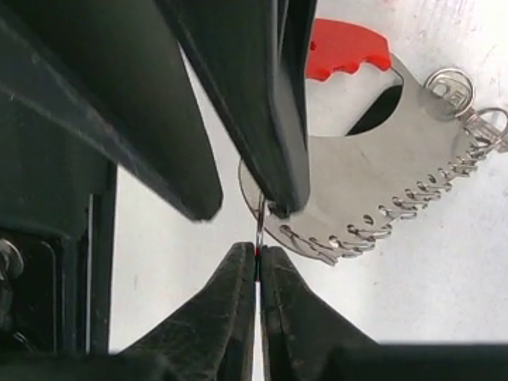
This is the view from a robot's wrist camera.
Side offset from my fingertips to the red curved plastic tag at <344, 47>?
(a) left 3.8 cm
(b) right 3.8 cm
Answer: b
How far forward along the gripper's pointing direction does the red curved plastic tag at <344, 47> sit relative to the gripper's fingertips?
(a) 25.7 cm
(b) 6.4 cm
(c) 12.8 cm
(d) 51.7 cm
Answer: c
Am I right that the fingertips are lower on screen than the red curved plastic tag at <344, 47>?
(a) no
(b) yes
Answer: b
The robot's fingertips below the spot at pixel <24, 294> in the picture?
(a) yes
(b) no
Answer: b
